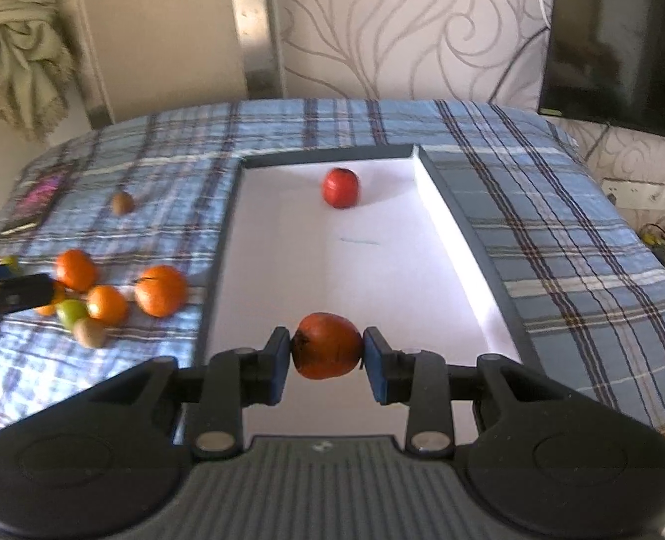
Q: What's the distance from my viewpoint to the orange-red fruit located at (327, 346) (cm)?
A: Maybe 13.2 centimetres.
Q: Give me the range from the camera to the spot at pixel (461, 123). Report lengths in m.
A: It's 0.442 metres away.
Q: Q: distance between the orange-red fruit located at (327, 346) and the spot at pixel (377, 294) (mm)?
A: They're about 125 millimetres apart.
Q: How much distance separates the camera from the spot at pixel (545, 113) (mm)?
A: It's roughly 520 millimetres from the lens.
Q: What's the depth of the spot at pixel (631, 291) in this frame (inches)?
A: About 9.2 inches from the camera.
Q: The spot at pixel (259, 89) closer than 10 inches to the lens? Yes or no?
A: no
